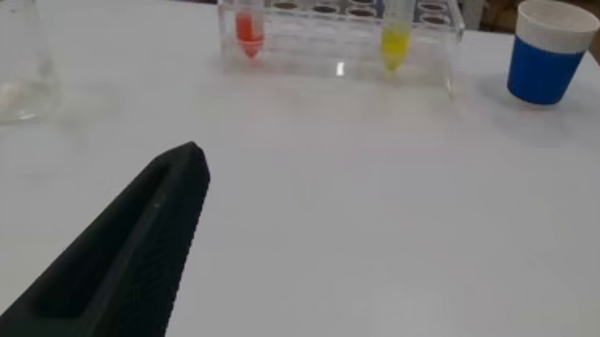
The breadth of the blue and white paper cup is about 6cm.
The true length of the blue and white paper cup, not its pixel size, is 11cm.
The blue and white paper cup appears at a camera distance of 49cm.
